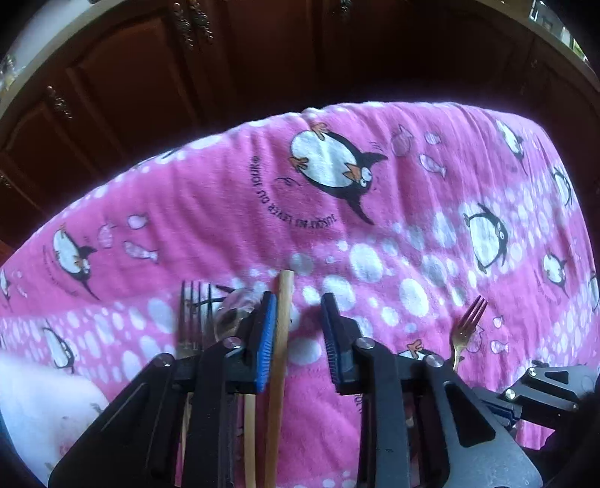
Which would the camera see as farther away: the spot at pixel (399, 68) or the pale wooden chopstick seen at (282, 319)?
The spot at pixel (399, 68).
In this picture, how far from the camera is the spoon bowl seen at (236, 312)?
About 5.0 inches.
the depth at the silver fork seen at (193, 315)?
About 4.9 inches.
distance camera the pink penguin cloth seen at (375, 232)
About 5.1 inches.
Estimate the real-world distance between the pale wooden chopstick seen at (282, 319) and the pink penguin cloth seen at (375, 232).
About 2.9 inches.
What depth does the camera see the spot at pixel (102, 222) at?
About 4.2 inches.
How far does the gold fork seen at (467, 327) lie from the point of view of this shot?
About 4.5 inches.
Tell me the distance between the camera and the spot at pixel (279, 235).
About 4.9 inches.
